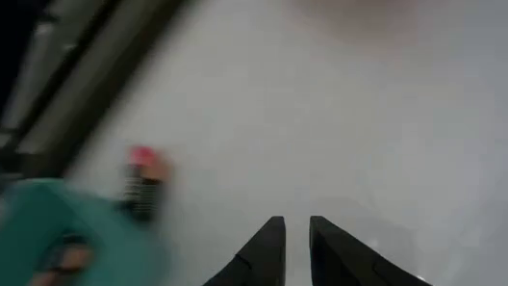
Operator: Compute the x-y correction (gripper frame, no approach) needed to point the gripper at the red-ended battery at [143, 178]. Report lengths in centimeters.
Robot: left 10.1 centimeters / down 2.5 centimeters
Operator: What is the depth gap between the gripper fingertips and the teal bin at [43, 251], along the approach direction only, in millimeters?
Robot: around 108 millimeters
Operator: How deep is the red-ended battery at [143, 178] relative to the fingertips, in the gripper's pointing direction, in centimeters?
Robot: around 11.9 centimeters
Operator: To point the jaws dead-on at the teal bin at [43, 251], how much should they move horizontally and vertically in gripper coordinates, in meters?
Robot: left 0.183 meters / down 0.082 meters
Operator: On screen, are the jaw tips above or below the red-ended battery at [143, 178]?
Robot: below
